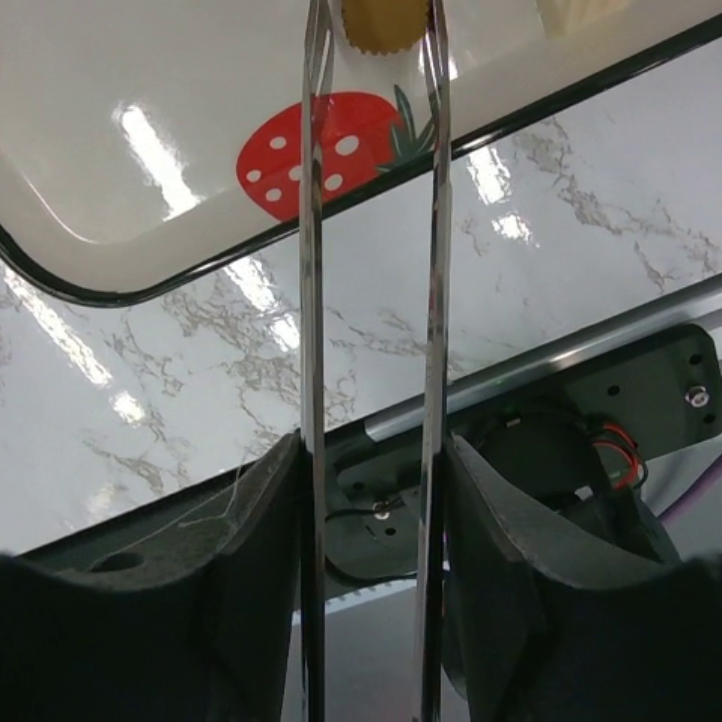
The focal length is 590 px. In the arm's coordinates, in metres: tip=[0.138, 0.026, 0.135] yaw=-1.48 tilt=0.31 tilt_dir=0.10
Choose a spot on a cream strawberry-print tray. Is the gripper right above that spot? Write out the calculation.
Cream strawberry-print tray: at (113, 139)
Spot straight below the gripper: (374, 254)
Gap right in the image ~ -0.100 m
Gap up in the image ~ 0.050 m
Image right, in the arm's axes = (cos(yaw), sin(yaw)) = (cos(-1.48), sin(-1.48)) = (0.091, -0.996)
Image up, in the arm's axes = (-sin(yaw), cos(yaw)) = (0.996, 0.091)
Move = gap right * image right + gap up * image up = -0.100 * (0.091, -0.996) + 0.050 * (0.996, 0.091) = (0.041, 0.104) m
Goal = tip + move = (0.138, 0.026) + (0.041, 0.104) = (0.179, 0.130) m
Length of the move = sqrt(0.041**2 + 0.104**2) = 0.112 m
Lined up (within 0.02 m)? 0.112 >= 0.02, so no
